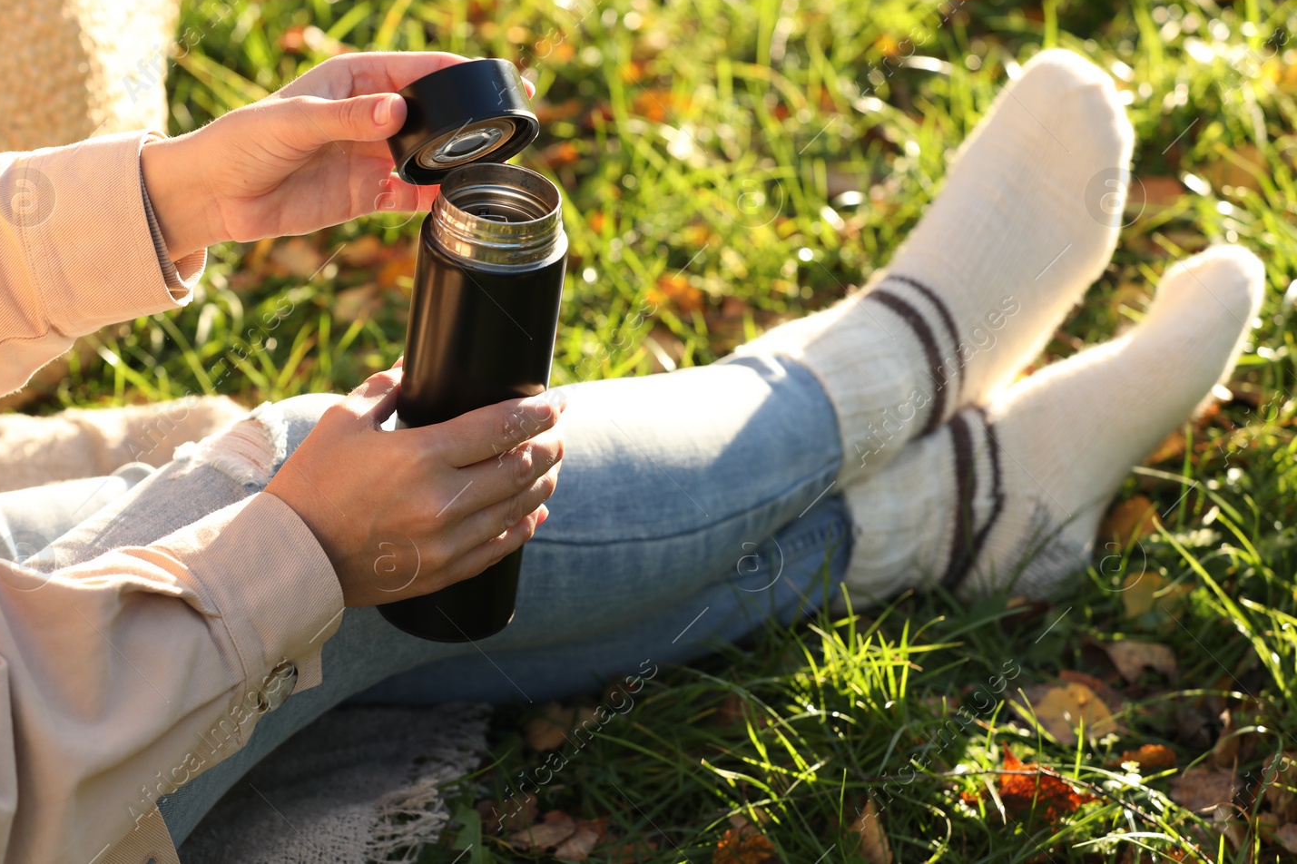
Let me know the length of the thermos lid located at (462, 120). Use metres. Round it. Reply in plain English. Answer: The overall length of the thermos lid located at (462, 120) works out to 0.06 m.
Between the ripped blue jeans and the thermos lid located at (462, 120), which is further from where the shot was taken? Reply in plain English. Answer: Of the thermos lid located at (462, 120) and the ripped blue jeans, the one sitting further away is the ripped blue jeans.
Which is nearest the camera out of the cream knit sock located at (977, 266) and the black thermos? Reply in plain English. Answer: When the cream knit sock located at (977, 266) and the black thermos are compared by distance to the camera, the closer is the black thermos.
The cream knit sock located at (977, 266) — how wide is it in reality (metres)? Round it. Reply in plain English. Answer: Side to side, the width of the cream knit sock located at (977, 266) is about 0.09 m.
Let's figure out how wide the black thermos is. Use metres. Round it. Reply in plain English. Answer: For the black thermos, the width is 0.06 m.
